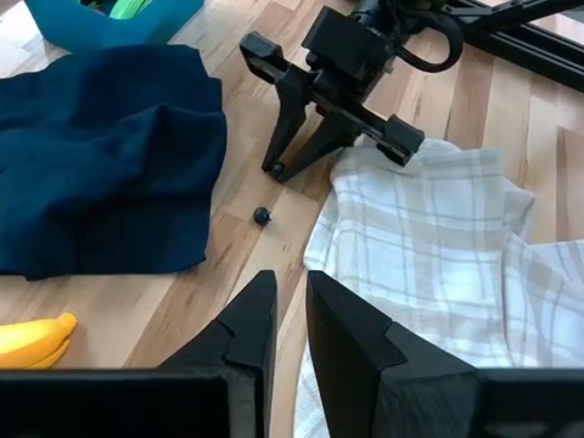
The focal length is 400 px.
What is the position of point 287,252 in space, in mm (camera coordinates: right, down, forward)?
(-4, 28, 328)

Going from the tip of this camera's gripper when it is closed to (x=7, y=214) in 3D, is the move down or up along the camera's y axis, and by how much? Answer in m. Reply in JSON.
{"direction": "up", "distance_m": 0.023}

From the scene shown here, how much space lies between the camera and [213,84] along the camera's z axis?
0.381m

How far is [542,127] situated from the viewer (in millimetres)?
503

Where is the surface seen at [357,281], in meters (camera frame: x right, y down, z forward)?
(0.047, 0.046, 0.293)

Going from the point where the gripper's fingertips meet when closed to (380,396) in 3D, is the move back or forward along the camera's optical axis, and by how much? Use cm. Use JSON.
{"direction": "back", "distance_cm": 5.0}

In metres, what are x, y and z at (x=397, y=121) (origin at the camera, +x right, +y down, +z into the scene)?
(0.089, -0.084, 0.347)

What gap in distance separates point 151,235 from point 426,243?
8.90 inches

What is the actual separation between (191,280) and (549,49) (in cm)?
58.4

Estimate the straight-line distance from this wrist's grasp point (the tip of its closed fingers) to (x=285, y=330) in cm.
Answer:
19.3

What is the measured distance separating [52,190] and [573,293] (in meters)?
0.439

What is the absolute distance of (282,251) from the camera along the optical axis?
1.072 ft

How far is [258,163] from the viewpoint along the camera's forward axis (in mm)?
367

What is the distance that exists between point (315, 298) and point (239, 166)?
0.281 m

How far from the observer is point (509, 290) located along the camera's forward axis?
345 mm

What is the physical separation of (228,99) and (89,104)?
13.2 centimetres

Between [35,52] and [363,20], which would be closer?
[363,20]

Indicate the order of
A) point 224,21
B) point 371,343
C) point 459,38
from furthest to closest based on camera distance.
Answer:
1. point 224,21
2. point 459,38
3. point 371,343

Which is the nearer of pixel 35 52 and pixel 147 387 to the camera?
pixel 147 387

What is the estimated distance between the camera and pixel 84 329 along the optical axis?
257mm

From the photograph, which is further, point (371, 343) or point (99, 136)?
point (99, 136)

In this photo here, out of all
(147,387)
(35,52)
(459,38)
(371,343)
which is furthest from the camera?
(35,52)

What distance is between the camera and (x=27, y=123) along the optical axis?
32.2 cm

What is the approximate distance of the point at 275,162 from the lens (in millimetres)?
353

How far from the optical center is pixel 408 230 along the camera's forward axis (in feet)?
1.119

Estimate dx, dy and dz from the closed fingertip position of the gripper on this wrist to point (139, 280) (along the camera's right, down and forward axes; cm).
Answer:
(-11.5, 2.5, 17.3)

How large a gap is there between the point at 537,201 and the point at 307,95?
27.5cm
